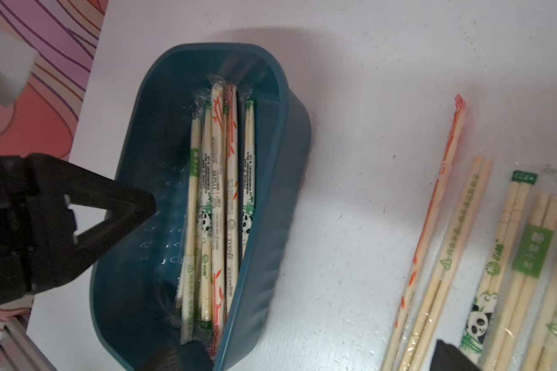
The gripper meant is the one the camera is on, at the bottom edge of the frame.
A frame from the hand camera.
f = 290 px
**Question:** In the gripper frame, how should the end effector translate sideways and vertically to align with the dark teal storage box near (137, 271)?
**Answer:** Left: 7.1 inches, down: 4.4 inches

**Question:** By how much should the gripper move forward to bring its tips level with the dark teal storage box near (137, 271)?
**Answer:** 6.8 inches

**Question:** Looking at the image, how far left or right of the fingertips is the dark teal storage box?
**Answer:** Left: 7.1 inches

